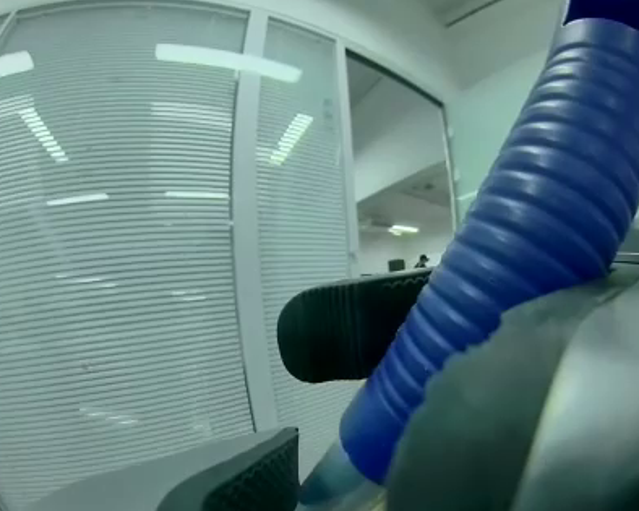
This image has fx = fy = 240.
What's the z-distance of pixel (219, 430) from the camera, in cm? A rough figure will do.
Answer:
74cm
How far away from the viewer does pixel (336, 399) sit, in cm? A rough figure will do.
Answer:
97cm
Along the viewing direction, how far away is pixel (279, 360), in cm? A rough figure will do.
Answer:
89cm
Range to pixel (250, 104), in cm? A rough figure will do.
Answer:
97cm
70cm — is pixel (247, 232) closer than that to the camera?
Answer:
no
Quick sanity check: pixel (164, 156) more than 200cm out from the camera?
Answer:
no
